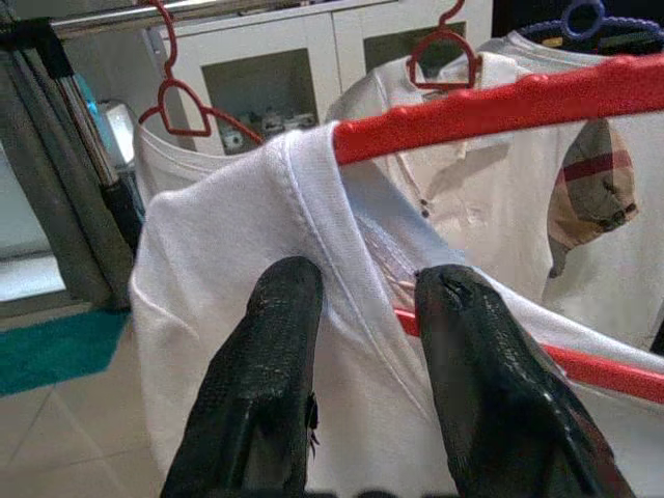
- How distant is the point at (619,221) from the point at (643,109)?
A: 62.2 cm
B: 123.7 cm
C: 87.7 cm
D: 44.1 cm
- D
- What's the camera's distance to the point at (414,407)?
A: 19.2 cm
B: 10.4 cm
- B
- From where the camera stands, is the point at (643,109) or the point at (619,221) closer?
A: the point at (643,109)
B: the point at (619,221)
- A
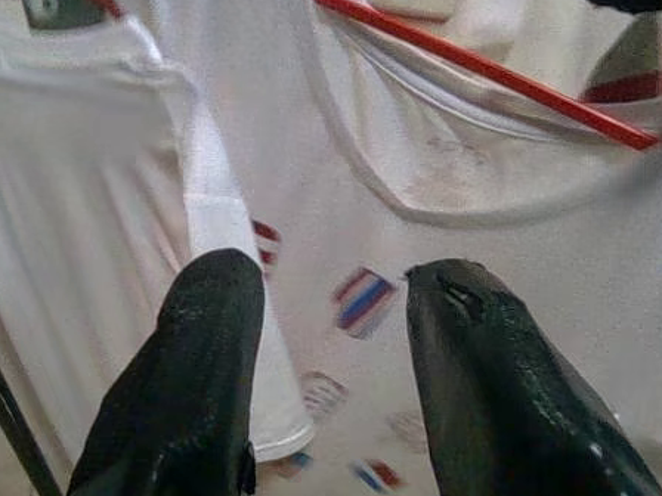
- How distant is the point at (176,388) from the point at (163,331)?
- 1.2 cm
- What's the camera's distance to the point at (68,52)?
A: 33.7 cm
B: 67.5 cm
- A
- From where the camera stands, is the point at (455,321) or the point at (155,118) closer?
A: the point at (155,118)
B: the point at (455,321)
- B
